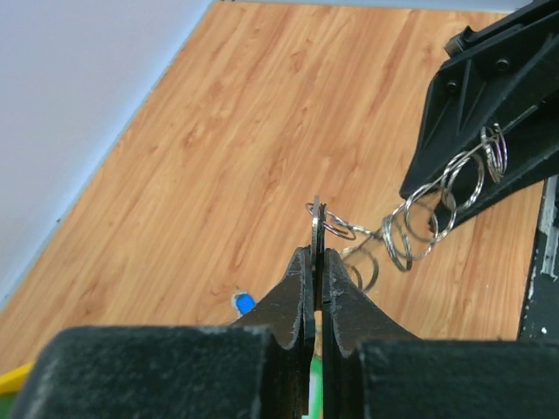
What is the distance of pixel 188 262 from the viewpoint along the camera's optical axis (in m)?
0.56

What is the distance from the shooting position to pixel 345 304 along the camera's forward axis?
0.09m

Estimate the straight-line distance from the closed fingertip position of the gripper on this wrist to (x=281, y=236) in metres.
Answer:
0.39

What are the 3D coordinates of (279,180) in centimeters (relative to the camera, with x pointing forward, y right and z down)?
(58.1, 0.2, -4.5)

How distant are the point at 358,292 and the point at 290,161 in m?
0.50

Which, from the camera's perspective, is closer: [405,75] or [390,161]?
[390,161]

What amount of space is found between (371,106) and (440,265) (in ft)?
0.92

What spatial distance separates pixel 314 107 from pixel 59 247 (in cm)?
47.9

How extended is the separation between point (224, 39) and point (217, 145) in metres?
0.28

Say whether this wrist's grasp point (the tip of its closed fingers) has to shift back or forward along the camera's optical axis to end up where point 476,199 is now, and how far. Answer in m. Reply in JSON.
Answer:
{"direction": "forward", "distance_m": 0.029}

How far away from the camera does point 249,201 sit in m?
0.58

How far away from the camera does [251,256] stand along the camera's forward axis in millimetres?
535

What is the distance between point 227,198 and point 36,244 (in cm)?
34.9

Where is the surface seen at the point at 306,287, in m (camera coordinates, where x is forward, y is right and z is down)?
(0.103, 0.007, 0.021)

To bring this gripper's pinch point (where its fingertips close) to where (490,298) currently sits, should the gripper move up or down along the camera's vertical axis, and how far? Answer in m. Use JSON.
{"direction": "down", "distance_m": 0.083}

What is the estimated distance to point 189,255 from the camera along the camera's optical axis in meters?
0.57

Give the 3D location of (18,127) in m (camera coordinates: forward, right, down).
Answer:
(0.622, -0.397, -0.126)

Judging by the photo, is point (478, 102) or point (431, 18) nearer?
point (478, 102)

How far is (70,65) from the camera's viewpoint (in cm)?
66.2

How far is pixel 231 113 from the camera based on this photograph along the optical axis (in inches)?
26.87

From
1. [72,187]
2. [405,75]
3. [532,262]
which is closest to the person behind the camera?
[532,262]

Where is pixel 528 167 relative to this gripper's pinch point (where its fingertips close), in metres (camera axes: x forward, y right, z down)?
(0.019, 0.103, -0.039)

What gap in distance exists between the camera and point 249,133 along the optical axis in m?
0.65

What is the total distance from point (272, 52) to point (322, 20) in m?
0.12

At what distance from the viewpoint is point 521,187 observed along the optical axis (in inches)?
6.74

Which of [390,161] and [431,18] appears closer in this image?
[390,161]

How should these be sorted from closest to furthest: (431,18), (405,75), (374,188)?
(374,188)
(405,75)
(431,18)
